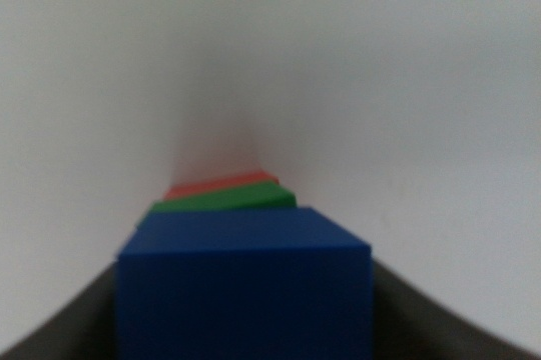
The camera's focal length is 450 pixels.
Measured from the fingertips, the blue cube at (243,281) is 1.0 inches away.
